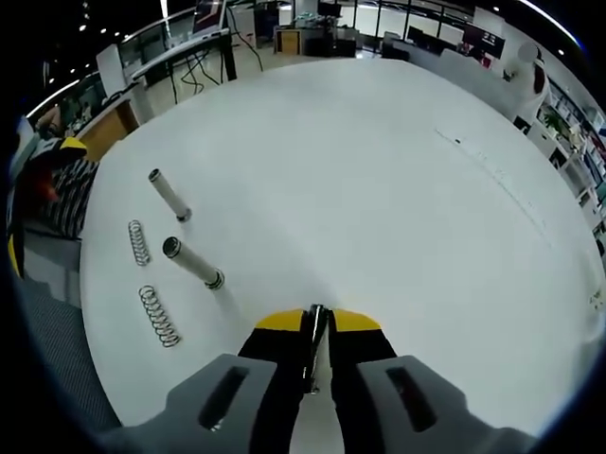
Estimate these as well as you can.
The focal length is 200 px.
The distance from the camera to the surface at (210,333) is 0.113 m.
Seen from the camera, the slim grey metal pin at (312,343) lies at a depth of 0.110 m.
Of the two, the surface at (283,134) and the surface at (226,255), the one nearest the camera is the surface at (226,255).
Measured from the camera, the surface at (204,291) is 0.130 m away.
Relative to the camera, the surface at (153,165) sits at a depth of 0.218 m.
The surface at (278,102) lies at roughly 0.294 m from the camera.
